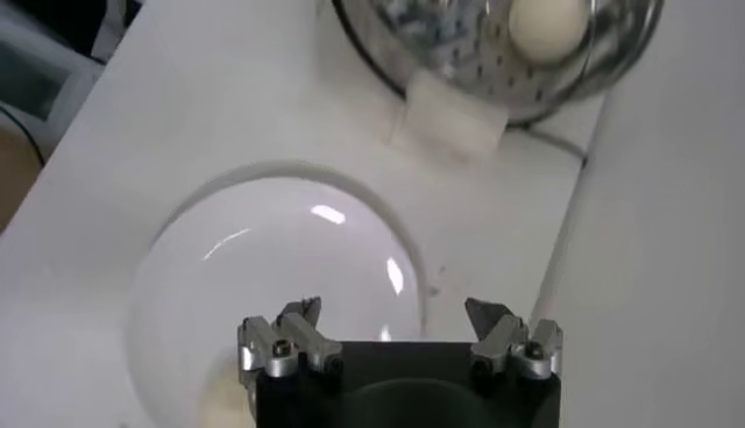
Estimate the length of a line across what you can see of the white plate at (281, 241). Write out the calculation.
Real size ≈ 30.7 cm
Edge pixels: (127, 340), (394, 234)
Size in pixels = √((394 − 127)² + (340 − 234)²) = 287 px
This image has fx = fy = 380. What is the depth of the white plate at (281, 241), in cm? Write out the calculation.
Depth = focal length × real size ÷ size in pixels = 380 × 30.7 ÷ 287 = 40.6 cm
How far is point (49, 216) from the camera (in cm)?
38.0
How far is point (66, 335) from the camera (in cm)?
37.9
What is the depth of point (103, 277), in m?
0.391
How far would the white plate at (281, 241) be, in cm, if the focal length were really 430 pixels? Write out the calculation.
Depth = focal length × real size ÷ size in pixels = 430 × 30.7 ÷ 287 = 46.0 cm
